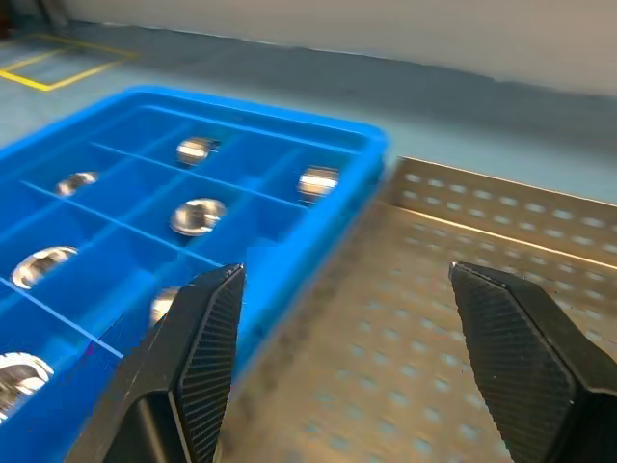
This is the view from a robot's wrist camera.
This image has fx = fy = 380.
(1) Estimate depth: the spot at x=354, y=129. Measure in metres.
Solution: Around 0.251 metres.
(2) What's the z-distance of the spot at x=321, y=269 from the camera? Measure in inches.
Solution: The spot at x=321, y=269 sits about 8.4 inches away.
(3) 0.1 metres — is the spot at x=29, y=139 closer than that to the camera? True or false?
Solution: false
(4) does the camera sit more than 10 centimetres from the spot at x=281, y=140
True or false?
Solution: true
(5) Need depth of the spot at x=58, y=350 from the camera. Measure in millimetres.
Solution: 201 millimetres or so.
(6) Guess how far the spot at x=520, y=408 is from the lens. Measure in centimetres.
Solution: It's 6.9 centimetres away.
